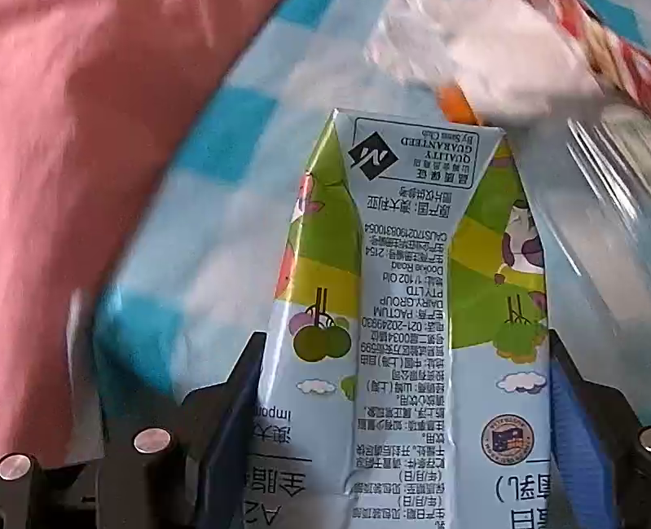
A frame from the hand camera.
Question: What's the spatial distance between the spot at pixel 618,58 and the spot at pixel 515,99, in m? A rough figure will do.
Answer: 0.05 m

Question: What depth does the camera see the spot at pixel 396,20 at, in m? A rough figure will do.
Answer: 0.26 m

Question: Checking: how far is the spot at pixel 125,120 from my camera right now, in m? A rough figure will do.
Answer: 0.19 m

Question: How distant is the spot at pixel 420,130 from the spot at pixel 250,150, in m? A rough figure will do.
Answer: 0.12 m

